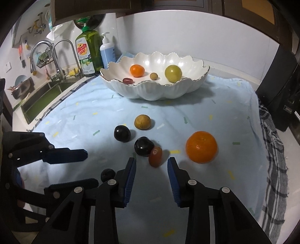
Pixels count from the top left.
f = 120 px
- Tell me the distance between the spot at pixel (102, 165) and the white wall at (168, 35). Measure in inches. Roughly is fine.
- The Euclidean distance from the spot at pixel (102, 165) to the white wall at (168, 35) measures 17 inches.
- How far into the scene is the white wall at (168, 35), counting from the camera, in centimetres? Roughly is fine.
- The distance between the lens and the white wall at (168, 35) is 30 centimetres.
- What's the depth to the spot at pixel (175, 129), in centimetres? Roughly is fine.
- The spot at pixel (175, 129) appears at a camera distance of 19 centimetres.
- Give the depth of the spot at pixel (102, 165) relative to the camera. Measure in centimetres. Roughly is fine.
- The range from the camera to the spot at pixel (102, 165) is 15 centimetres.
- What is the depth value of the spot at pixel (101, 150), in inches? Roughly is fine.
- The estimated depth of the spot at pixel (101, 150) from the camera is 7 inches.
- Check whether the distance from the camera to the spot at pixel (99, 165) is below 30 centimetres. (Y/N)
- Y
